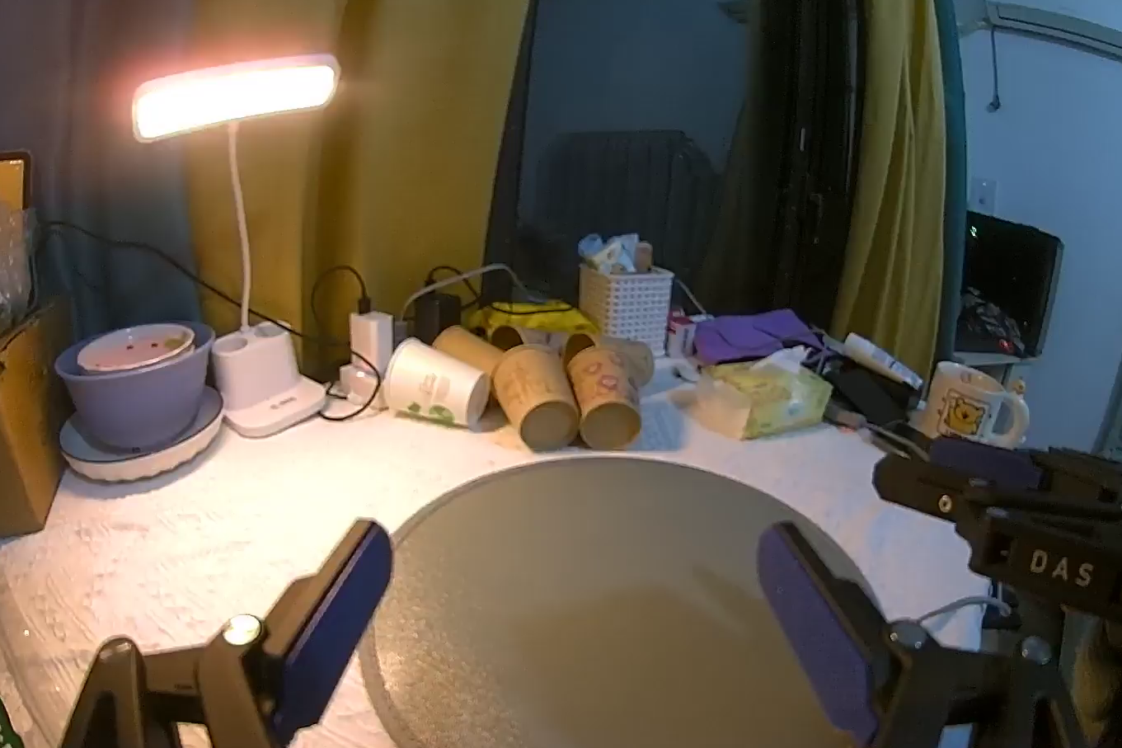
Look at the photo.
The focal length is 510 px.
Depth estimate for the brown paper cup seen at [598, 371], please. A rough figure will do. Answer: 45 cm.
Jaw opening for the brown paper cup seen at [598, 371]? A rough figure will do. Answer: 5 cm.
